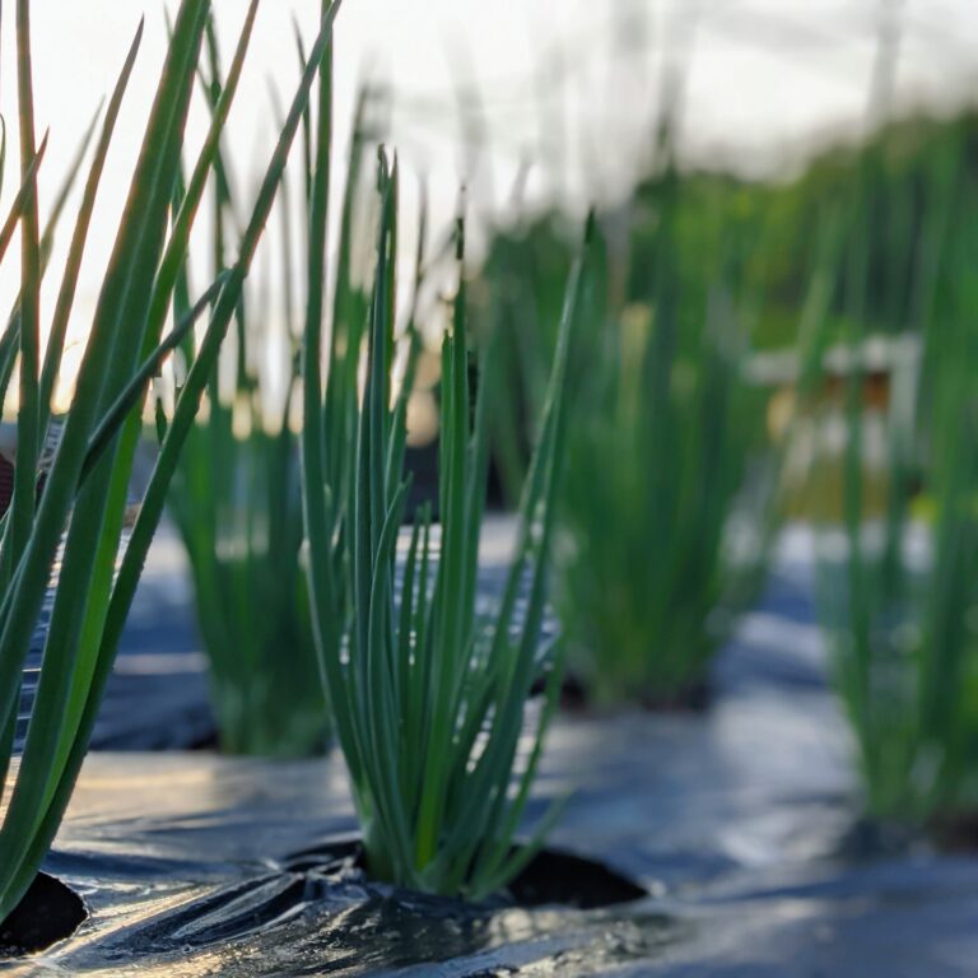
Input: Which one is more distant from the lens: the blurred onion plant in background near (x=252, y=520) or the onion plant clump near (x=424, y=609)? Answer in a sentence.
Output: Of the blurred onion plant in background near (x=252, y=520) and the onion plant clump near (x=424, y=609), the one with the larger depth is the blurred onion plant in background.
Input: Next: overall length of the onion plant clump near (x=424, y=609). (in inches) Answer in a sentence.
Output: Measured end to end, the onion plant clump near (x=424, y=609) is approximately 9 inches.
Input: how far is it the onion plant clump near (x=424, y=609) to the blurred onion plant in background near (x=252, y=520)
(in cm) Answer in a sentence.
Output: Taking depth into account, the onion plant clump near (x=424, y=609) and the blurred onion plant in background near (x=252, y=520) are 27 centimetres apart.
